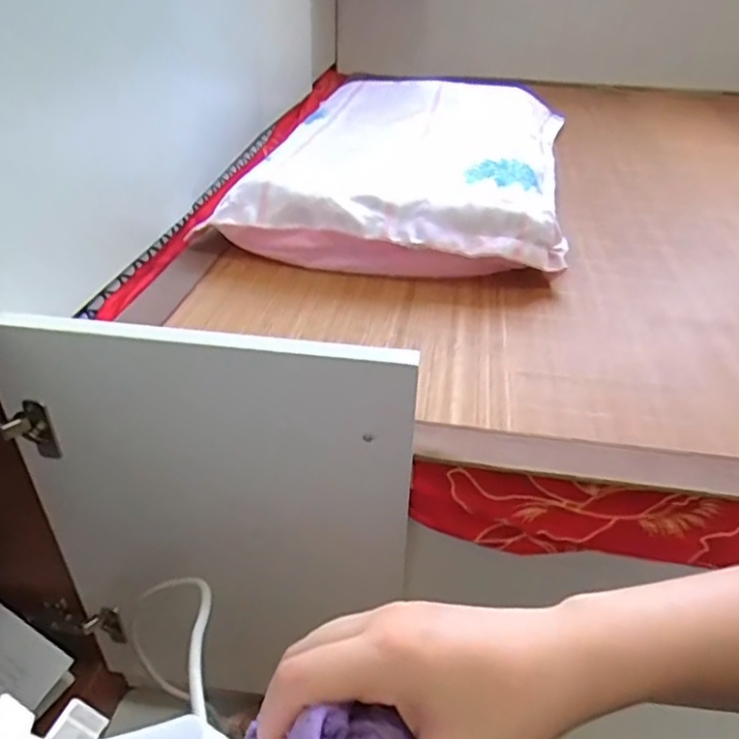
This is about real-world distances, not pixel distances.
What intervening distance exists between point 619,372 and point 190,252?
49.8 cm

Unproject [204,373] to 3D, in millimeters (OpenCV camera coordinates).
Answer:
(-122, 3, 457)

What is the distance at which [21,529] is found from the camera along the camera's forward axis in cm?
62.9

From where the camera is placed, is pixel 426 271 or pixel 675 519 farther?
pixel 426 271

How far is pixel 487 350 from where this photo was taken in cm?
61.5

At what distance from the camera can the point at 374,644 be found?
24.1cm

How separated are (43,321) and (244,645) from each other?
421 mm

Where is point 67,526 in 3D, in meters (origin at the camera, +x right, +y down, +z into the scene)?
(-0.278, 0.145, 0.570)

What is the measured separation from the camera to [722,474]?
0.476m

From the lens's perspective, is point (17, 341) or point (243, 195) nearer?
point (17, 341)

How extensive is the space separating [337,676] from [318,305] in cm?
47.5

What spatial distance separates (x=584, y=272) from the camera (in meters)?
0.762

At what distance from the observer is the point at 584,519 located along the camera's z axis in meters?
0.493

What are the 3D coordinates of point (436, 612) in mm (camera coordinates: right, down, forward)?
(30, 108, 275)

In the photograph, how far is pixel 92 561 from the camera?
1.938ft

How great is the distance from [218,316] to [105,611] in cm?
33.0

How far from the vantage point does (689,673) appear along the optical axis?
0.263 metres

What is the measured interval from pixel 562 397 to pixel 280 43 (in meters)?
0.834

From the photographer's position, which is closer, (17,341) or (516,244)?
(17,341)

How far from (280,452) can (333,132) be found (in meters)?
0.596

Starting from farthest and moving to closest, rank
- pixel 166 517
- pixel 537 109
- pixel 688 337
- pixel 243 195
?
pixel 537 109
pixel 243 195
pixel 688 337
pixel 166 517

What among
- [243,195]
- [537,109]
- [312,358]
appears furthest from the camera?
[537,109]

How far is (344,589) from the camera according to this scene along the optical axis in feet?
1.969
